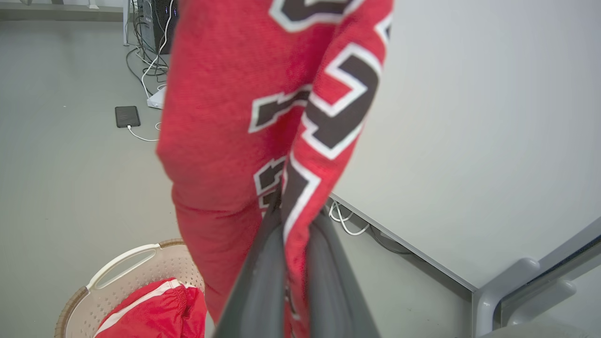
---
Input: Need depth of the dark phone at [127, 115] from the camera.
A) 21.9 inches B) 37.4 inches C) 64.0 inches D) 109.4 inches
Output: B) 37.4 inches
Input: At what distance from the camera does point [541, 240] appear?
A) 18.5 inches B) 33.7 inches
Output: A) 18.5 inches
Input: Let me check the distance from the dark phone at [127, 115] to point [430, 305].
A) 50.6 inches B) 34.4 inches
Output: A) 50.6 inches
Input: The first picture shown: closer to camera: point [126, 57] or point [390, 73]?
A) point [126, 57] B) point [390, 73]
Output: B) point [390, 73]
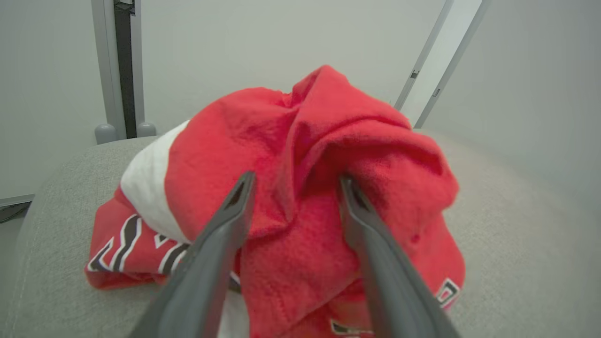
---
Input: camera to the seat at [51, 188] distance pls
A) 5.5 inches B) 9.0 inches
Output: B) 9.0 inches
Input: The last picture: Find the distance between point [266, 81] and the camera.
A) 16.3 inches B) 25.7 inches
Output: B) 25.7 inches
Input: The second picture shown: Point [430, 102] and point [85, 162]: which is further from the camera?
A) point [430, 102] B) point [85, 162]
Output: A) point [430, 102]
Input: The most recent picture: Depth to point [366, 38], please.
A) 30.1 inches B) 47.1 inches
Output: A) 30.1 inches
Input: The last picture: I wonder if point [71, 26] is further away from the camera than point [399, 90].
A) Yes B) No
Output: B) No
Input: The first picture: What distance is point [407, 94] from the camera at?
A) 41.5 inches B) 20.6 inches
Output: B) 20.6 inches
